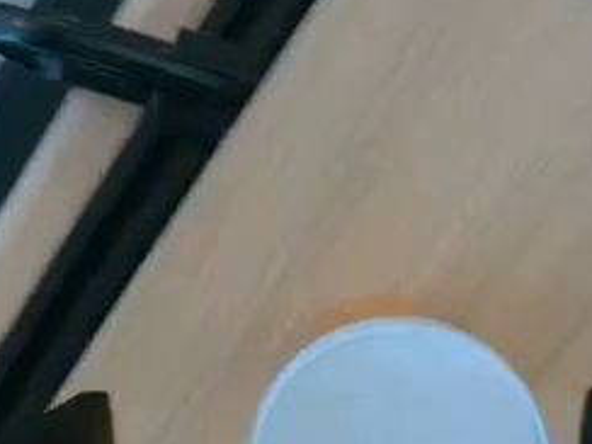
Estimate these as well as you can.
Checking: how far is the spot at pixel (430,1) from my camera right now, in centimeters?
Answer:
17.5 cm.
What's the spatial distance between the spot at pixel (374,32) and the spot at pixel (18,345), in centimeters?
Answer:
12.5 cm.
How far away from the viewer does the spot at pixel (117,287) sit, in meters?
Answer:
0.207 m.
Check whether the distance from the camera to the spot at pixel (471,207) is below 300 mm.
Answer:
Yes.
